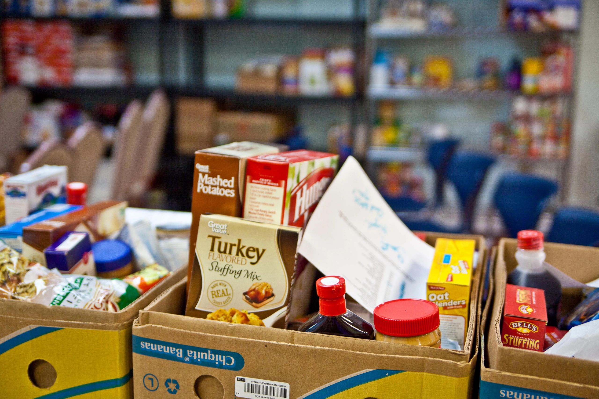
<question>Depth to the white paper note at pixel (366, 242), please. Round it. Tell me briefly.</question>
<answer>Around 1.3 m.</answer>
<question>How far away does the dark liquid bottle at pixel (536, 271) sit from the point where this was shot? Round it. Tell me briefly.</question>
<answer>Its depth is about 1.3 m.</answer>
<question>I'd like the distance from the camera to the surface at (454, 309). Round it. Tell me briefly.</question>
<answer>Its depth is about 1.2 m.</answer>
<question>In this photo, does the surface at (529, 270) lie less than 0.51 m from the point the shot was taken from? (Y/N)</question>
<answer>N</answer>
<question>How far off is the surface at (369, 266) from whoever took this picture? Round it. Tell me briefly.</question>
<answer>1.3 m from the camera.</answer>
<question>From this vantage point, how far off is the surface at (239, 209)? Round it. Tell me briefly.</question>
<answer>Somewhere near 1.2 m.</answer>
